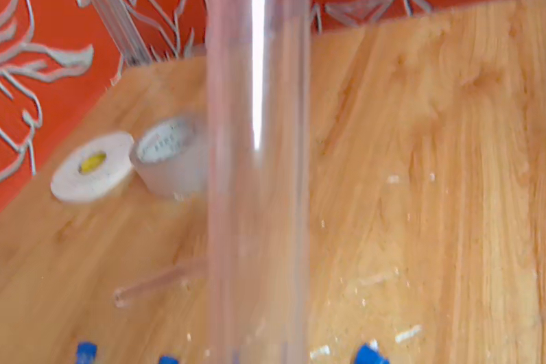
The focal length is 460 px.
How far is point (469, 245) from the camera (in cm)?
34.4
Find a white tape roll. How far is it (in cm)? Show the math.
Pixel: (171, 148)
Endpoints: (167, 119), (171, 196)
Apparent size = √((171 - 167)² + (196 - 119)²) = 77 px
Actual size ≈ 9.0 cm
Distance from the camera = focal length × actual size / apparent size = 460 × 9.0 / 77 = 53.8 cm
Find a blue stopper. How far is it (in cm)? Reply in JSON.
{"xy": [368, 362], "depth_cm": 29.8}
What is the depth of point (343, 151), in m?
0.464
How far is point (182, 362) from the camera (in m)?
0.362
